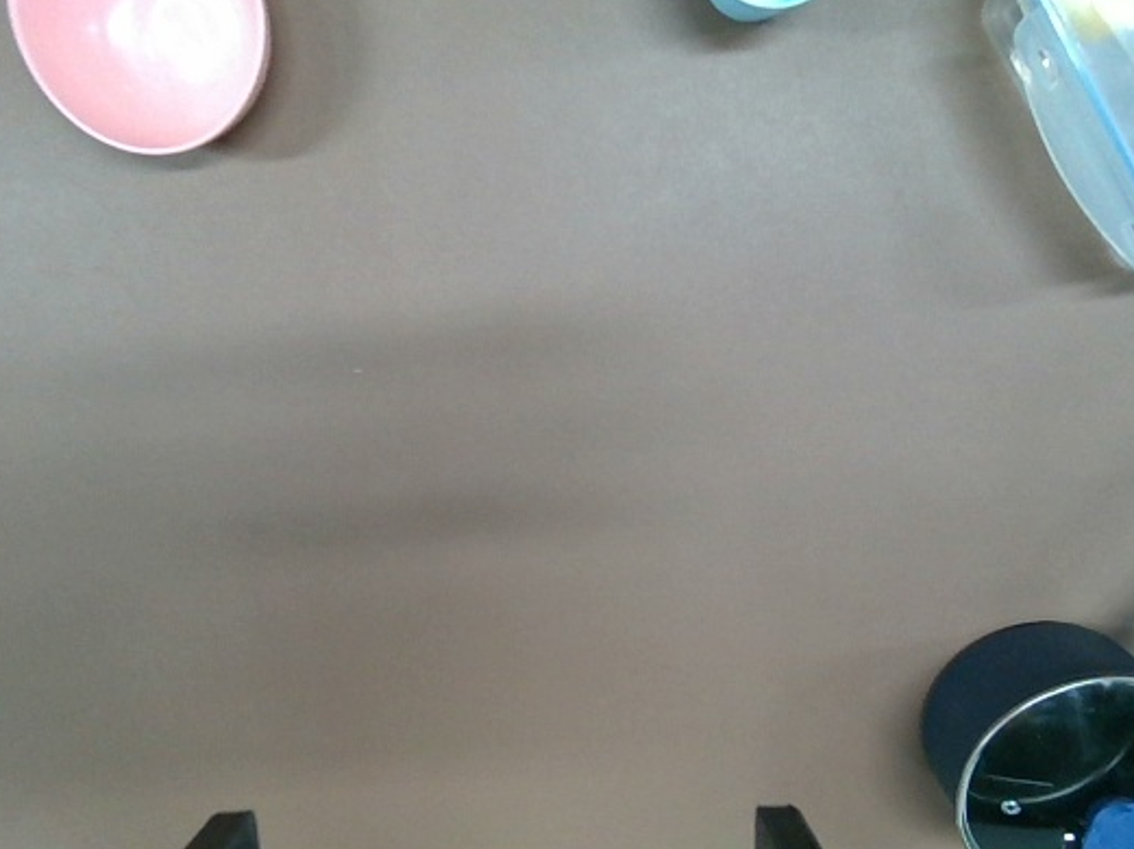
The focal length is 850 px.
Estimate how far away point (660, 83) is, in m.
0.496
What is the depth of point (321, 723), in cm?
64.7
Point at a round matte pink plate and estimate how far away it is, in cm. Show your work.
Pixel: (153, 68)
Edge pixels: (31, 70), (264, 70)
Size in the image = 264 - 31 = 233 px
Actual size: about 13.3 cm
Depth = focal length * actual size / size in the image = 850 * 13.3 / 233 = 48.5 cm
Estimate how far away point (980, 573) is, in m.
0.583
